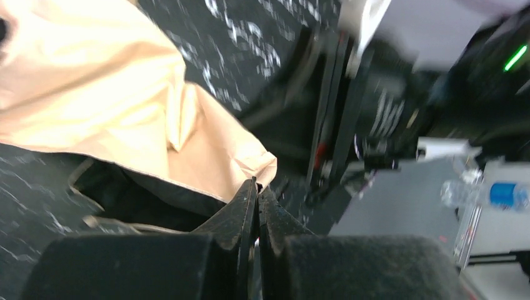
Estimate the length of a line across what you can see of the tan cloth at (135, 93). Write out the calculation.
Real size ≈ 10.7 cm
Edge pixels: (117, 164), (154, 24)
Size in the image = √((154 - 117)² + (164 - 24)²) = 145 px
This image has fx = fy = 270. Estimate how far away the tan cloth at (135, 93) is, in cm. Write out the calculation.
Depth = focal length × real size / size in the image = 270 × 10.7 / 145 = 19.9 cm
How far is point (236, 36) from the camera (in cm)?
41.5
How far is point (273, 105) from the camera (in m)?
0.18
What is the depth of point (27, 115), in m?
0.17
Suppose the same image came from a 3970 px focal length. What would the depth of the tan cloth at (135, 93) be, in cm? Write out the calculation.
Depth = focal length × real size / size in the image = 3970 × 10.7 / 145 = 293.0 cm
